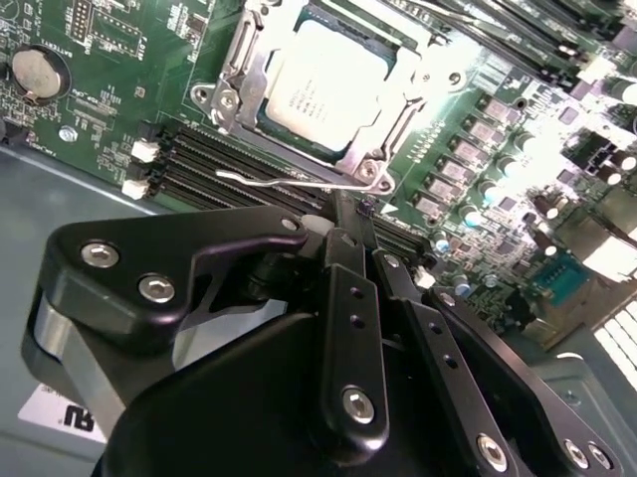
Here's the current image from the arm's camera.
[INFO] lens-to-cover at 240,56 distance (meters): 0.159
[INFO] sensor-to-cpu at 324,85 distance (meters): 0.161
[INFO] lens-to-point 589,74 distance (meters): 0.146
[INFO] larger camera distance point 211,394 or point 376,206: point 376,206
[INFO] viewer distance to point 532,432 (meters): 0.083
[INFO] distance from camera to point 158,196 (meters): 0.200
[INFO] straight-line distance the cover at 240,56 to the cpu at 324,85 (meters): 0.036
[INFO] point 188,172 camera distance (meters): 0.190
